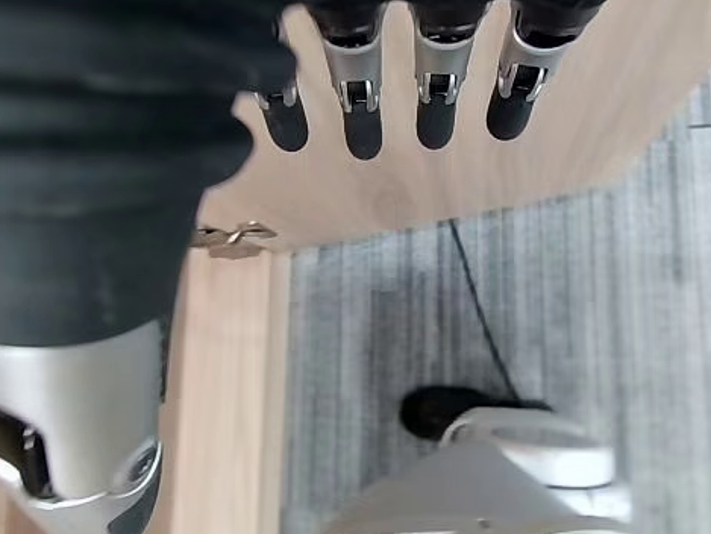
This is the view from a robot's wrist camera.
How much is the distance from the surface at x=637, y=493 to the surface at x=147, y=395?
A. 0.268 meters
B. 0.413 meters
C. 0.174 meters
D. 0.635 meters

D. 0.635 meters

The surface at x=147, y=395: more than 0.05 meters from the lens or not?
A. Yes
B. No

A. Yes

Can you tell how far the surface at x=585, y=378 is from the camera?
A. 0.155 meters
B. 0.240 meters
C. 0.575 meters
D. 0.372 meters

C. 0.575 meters

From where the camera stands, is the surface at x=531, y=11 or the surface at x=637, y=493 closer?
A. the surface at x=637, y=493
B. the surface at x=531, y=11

B. the surface at x=531, y=11

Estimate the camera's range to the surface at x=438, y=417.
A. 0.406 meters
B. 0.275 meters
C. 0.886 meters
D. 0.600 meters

D. 0.600 meters

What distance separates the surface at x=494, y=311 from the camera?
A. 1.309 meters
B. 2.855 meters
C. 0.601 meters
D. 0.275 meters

C. 0.601 meters

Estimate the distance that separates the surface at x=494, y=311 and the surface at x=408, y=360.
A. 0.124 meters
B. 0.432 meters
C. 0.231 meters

A. 0.124 meters

